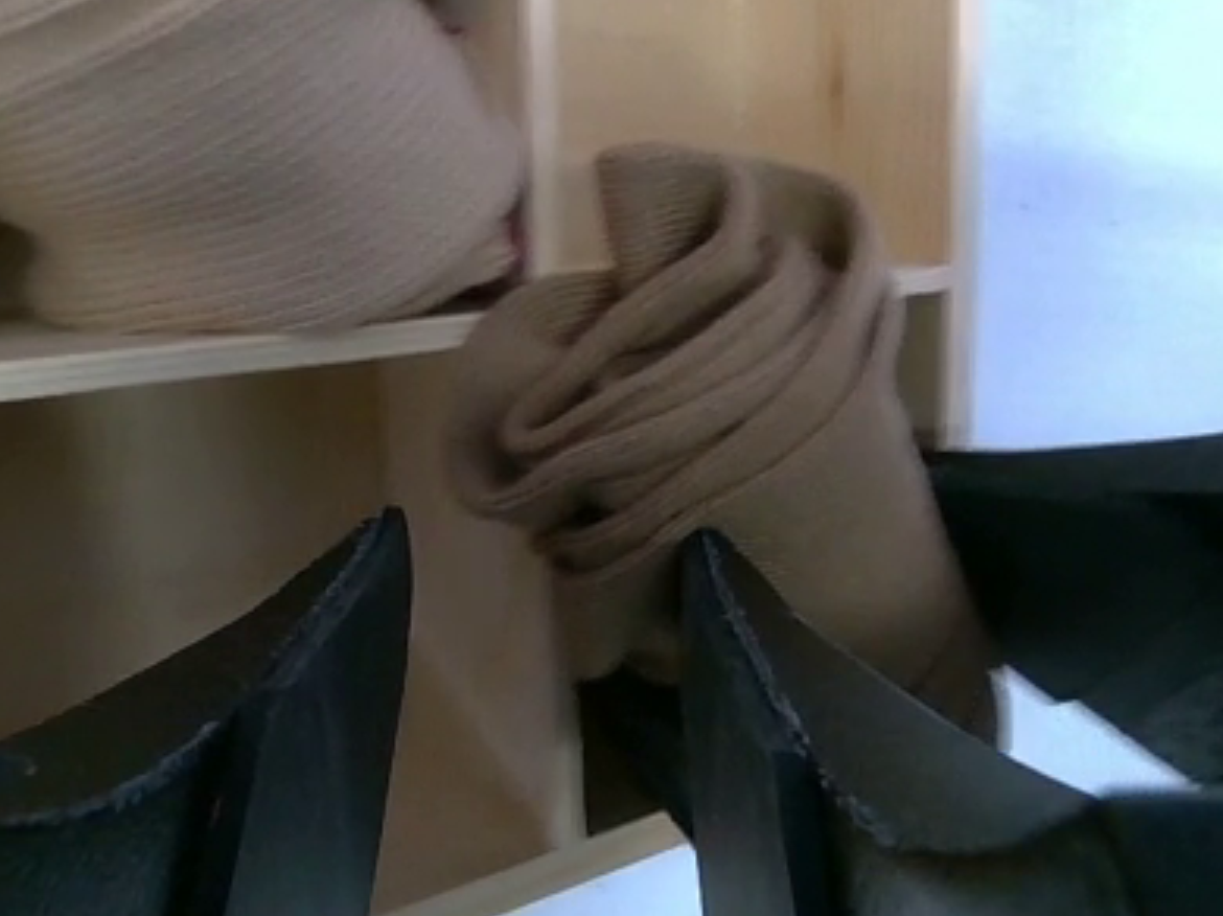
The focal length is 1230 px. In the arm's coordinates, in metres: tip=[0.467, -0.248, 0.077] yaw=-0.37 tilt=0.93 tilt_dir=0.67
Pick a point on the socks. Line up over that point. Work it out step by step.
Socks: at (691, 384)
Where the gripper would land: (542, 552)
Error right in the image ~ 0.008 m
Error up in the image ~ 0.021 m
Image right, in the arm's axes = (cos(yaw), sin(yaw)) = (cos(-0.37), sin(-0.37)) = (0.932, -0.362)
Image up, in the arm's axes = (-sin(yaw), cos(yaw)) = (0.362, 0.932)
Move = error right * image right + error up * image up = 0.008 * (0.932, -0.362) + 0.021 * (0.362, 0.932) = (0.015, 0.017) m
Goal = tip + move = (0.467, -0.248) + (0.015, 0.017) = (0.482, -0.231) m
Length of the move = sqrt(0.015**2 + 0.017**2) = 0.023 m
Already lined up (within 0.02 m)? 0.023 >= 0.02, so no
